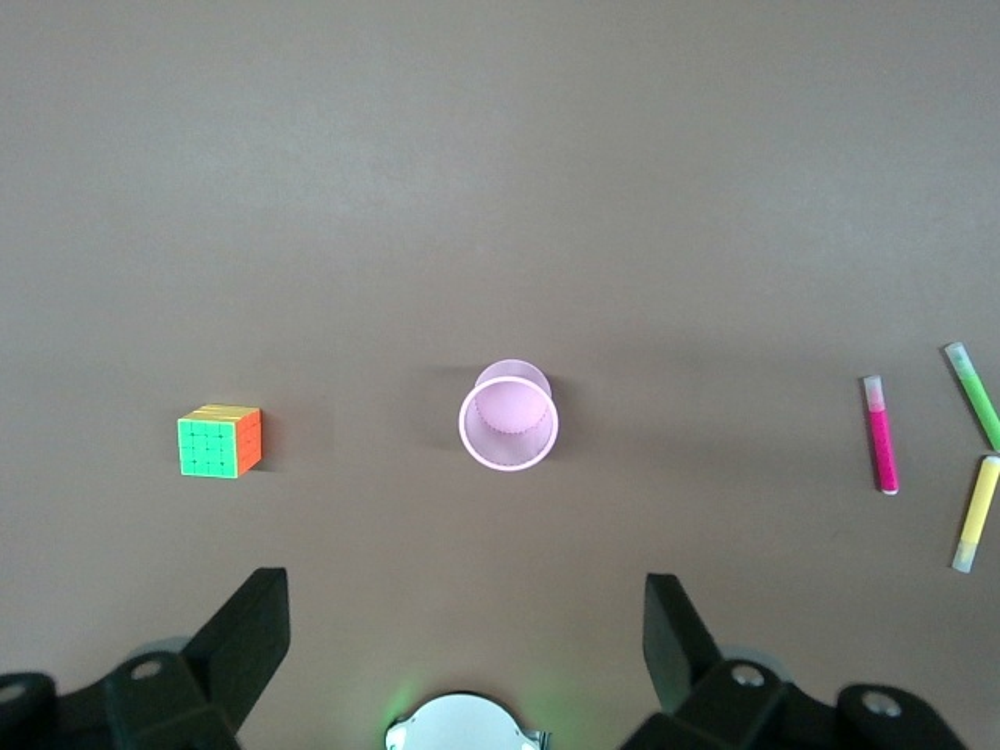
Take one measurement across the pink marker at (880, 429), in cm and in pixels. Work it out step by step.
True span ≈ 12.9 cm
Edges: (872, 377), (890, 494)
Apparent span = √((890 - 872)² + (494 - 377)²) = 118 px
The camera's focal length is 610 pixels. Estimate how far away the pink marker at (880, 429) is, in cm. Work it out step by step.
Distance from the camera = focal length · true span / apparent span = 610 · 12.9 / 118 = 66.7 cm
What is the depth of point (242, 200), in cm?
61.5
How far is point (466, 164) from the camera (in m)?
0.598
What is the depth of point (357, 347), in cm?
64.3
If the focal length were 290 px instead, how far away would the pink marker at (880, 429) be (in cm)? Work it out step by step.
Distance from the camera = focal length · true span / apparent span = 290 · 12.9 / 118 = 31.7 cm
